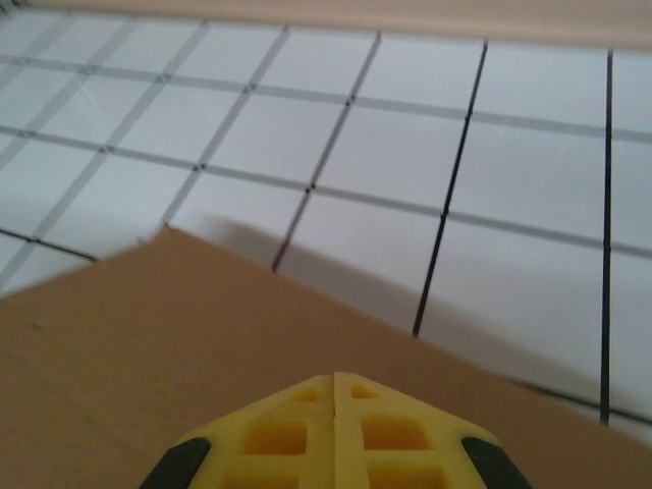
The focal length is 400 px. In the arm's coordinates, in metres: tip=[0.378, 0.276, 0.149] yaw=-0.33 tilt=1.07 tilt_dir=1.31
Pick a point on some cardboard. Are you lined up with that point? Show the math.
Cardboard: at (148, 343)
Spot straight below the gripper: (369, 465)
Error right in the image: about -0.097 m
Error up in the image: about 0.047 m
Image right, in the arm's axes = (cos(yaw), sin(yaw)) = (cos(-0.33), sin(-0.33)) = (0.946, -0.324)
Image up, in the arm's axes = (-sin(yaw), cos(yaw)) = (0.324, 0.946)
Move = error right * image right + error up * image up = -0.097 * (0.946, -0.324) + 0.047 * (0.324, 0.946) = (-0.077, 0.076) m
New position = tip + move = (0.378, 0.276) + (-0.077, 0.076) = (0.301, 0.352) m
Length of the move = sqrt((-0.077)^2 + 0.076^2) = 0.108 m
Lined up (within 0.02 m)? 0.108 >= 0.02, so no
